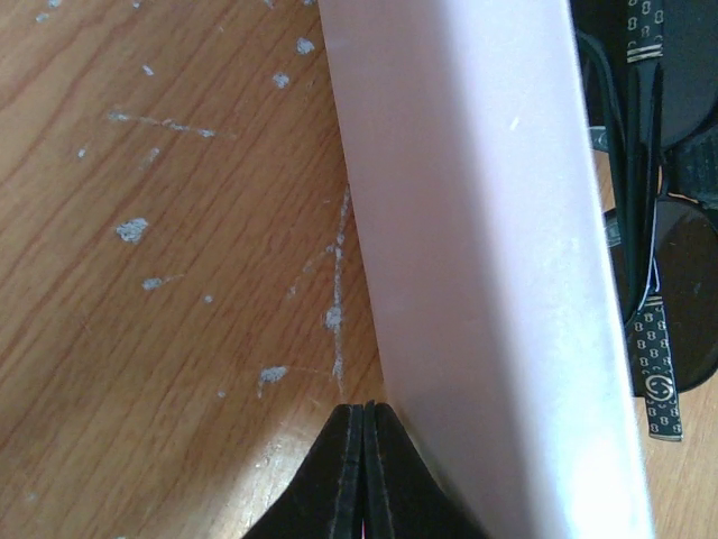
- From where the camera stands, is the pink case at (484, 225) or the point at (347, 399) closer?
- The pink case at (484, 225) is in front.
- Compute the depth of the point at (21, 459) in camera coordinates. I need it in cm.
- 8.4 centimeters or so.
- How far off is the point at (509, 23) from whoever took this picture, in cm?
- It's about 6.7 centimeters away.
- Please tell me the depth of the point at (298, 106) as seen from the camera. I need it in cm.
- I'd estimate 11.4 centimeters.
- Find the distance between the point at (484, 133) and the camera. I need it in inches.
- The camera is 2.6 inches from the point at (484, 133).
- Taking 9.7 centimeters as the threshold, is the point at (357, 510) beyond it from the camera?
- no
